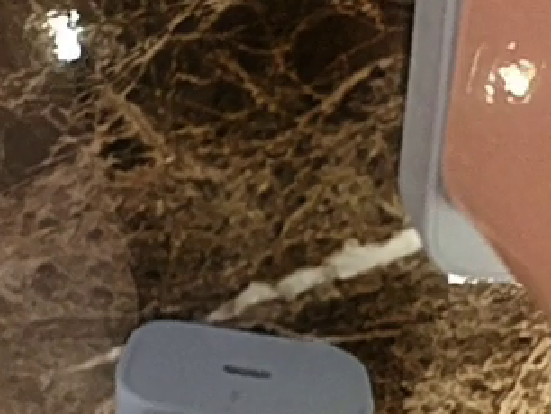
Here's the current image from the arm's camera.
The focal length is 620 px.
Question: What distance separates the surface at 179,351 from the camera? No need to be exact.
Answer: 10 cm

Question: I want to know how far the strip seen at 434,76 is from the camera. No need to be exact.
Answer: 8 cm

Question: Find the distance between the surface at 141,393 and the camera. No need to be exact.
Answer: 9 cm

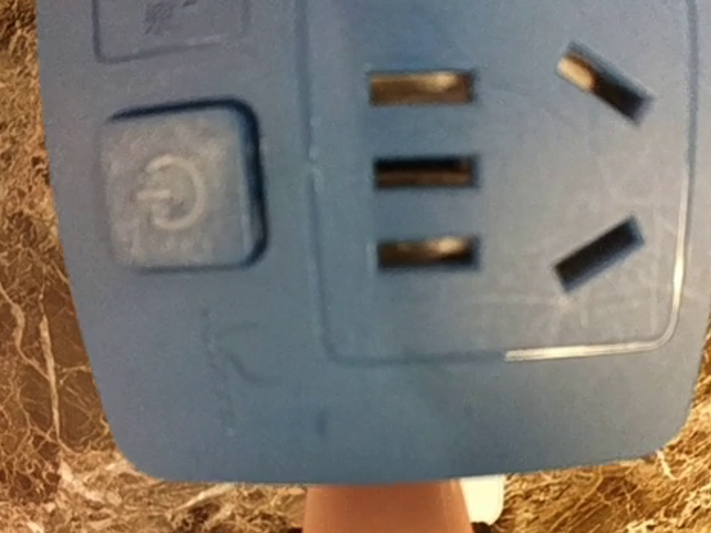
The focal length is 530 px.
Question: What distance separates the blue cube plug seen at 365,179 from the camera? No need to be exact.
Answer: 4 cm

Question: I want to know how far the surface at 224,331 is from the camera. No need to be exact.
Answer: 4 cm

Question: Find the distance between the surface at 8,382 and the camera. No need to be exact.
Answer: 15 cm

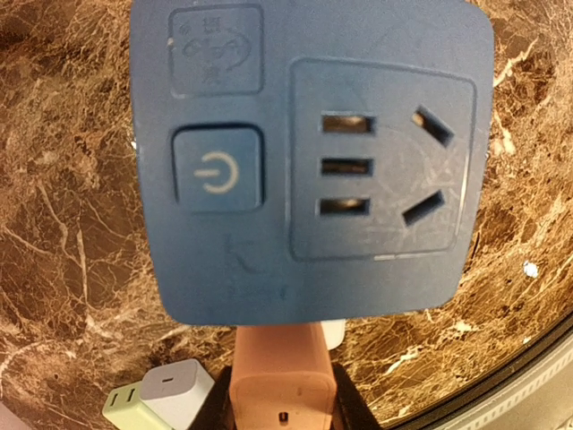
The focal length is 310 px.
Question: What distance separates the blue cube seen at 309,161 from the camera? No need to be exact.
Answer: 4 cm

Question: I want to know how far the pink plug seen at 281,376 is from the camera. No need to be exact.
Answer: 7 cm

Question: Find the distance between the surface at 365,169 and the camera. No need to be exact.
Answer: 5 cm

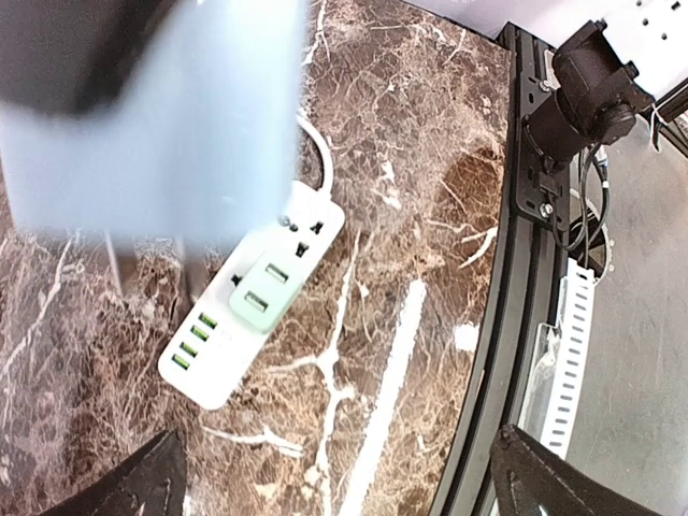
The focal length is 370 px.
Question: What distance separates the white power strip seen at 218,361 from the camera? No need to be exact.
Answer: 21 cm

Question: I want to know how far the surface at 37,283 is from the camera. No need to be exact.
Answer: 23 cm

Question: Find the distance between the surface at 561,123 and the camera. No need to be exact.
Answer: 28 cm

